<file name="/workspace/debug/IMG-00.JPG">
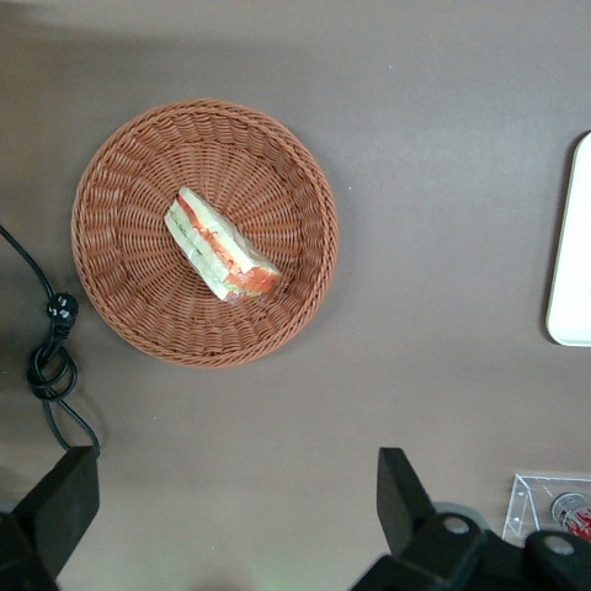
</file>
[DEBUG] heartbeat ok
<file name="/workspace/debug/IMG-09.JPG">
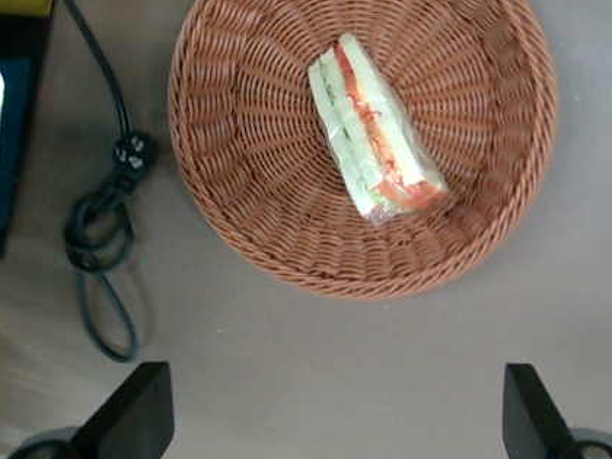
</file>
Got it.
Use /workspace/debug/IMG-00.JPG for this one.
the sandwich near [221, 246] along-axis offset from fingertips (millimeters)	327
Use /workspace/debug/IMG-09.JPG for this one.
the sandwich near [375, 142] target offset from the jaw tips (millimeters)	7 to the right, 47 up, 226 forward
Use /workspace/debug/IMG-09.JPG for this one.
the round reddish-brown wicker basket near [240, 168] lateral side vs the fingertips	left
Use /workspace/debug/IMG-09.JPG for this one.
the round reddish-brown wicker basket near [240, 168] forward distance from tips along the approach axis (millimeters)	322
